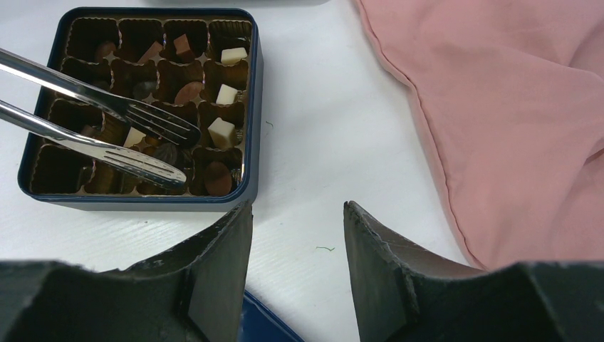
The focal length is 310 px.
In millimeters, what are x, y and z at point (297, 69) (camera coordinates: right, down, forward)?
(-3, -112, 337)

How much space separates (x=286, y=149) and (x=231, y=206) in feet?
0.277

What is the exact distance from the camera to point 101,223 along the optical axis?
289 millimetres

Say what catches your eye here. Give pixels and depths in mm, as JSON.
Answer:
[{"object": "pink cloth", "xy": [513, 107], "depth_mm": 294}, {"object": "box", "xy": [253, 107], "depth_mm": 265}]

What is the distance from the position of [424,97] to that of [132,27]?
292mm

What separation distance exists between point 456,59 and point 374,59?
0.083 metres

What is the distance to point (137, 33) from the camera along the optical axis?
11.93 inches

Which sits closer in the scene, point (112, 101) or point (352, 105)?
point (112, 101)

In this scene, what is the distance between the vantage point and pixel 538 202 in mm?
258

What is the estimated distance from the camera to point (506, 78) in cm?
29.7

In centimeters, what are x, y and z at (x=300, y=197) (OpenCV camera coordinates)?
(0.0, 2.5, 29.8)

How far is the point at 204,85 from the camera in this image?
0.282m

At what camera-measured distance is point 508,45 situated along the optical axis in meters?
0.307

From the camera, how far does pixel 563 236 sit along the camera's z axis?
256mm

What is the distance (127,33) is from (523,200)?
39.9 cm

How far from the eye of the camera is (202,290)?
72 mm

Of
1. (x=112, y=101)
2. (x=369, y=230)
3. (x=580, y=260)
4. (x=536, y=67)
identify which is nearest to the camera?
(x=369, y=230)
